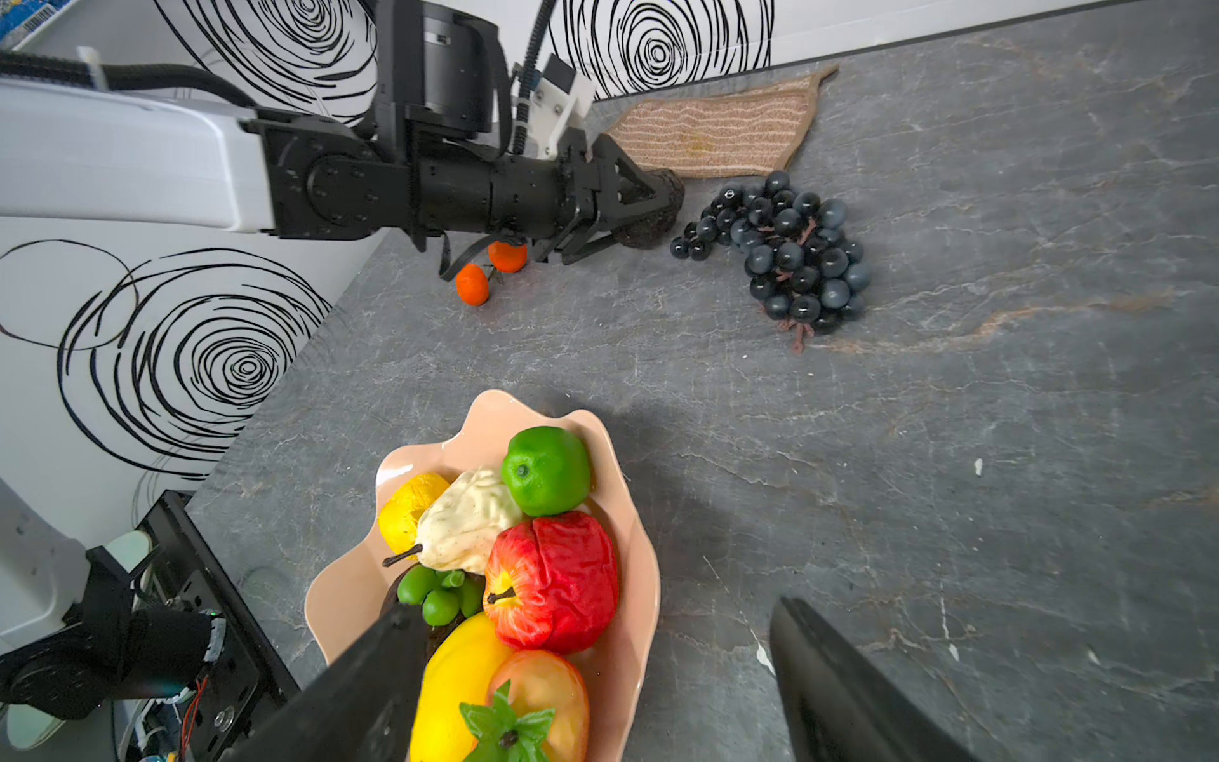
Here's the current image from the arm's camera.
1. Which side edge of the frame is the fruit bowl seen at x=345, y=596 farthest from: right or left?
right
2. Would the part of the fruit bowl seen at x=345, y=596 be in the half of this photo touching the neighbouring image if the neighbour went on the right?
no
